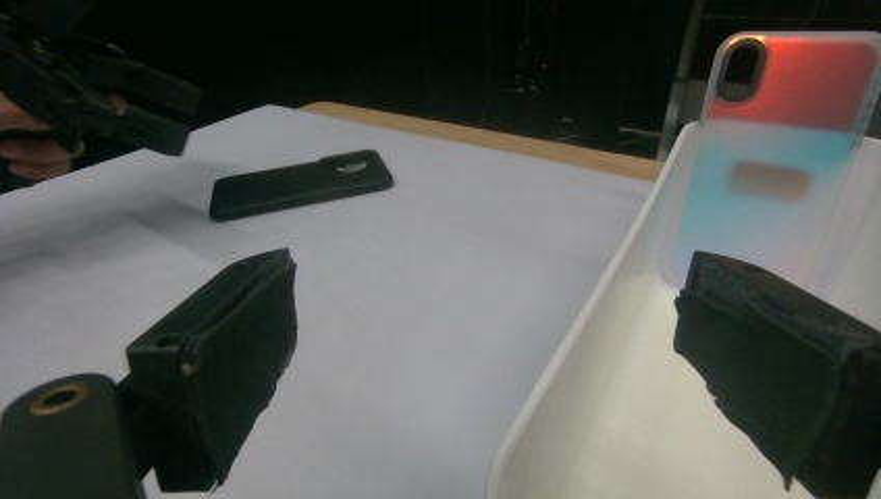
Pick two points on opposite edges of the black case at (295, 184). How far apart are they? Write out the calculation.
Actual span ~ 16.1 cm
Edges: (210, 202), (385, 167)
Span in pixels = sqrt((385 - 210)**2 + (202 - 167)**2) = 178 px
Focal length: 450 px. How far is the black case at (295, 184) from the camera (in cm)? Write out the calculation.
Depth = focal length * actual span / span in pixels = 450 * 16.1 / 178 = 40.7 cm
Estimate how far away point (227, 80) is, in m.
1.248
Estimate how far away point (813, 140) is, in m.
0.237
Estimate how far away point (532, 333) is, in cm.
26.3
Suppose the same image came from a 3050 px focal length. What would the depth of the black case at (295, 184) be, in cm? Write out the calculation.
Depth = focal length * actual span / span in pixels = 3050 * 16.1 / 178 = 275.9 cm
